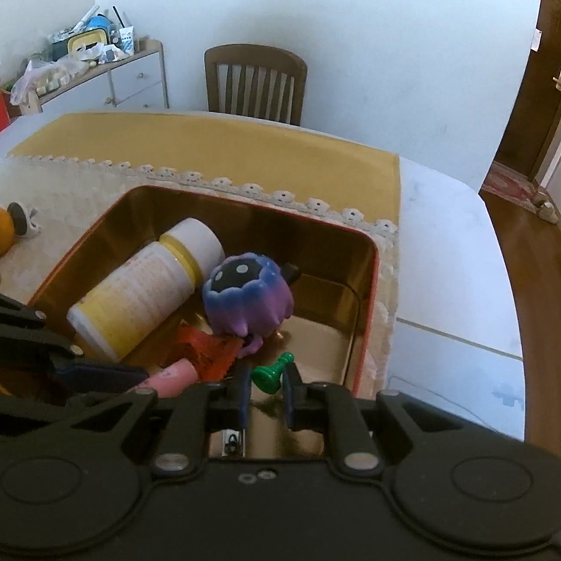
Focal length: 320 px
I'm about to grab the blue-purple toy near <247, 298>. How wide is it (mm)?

Around 53 millimetres across.

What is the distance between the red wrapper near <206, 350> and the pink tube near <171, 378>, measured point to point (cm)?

The distance is about 2.5 centimetres.

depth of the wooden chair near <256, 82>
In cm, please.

The wooden chair near <256, 82> sits about 93.0 centimetres away.

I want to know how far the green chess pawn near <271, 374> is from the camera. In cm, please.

It's about 14.5 centimetres away.

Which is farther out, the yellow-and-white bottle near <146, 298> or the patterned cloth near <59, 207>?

the patterned cloth

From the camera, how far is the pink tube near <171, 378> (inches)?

Maybe 6.4 inches.

